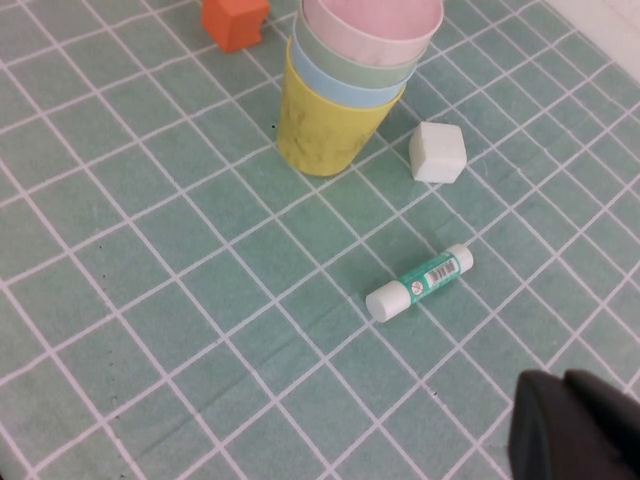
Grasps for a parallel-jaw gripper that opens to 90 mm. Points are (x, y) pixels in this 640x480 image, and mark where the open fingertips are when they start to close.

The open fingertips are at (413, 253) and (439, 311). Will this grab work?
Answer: Yes

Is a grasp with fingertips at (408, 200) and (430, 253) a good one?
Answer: No

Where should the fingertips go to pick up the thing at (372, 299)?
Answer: [[399, 261], [437, 311]]

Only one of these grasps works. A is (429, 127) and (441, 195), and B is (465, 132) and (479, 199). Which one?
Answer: A

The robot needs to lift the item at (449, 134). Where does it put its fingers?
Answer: [[411, 133], [419, 183]]

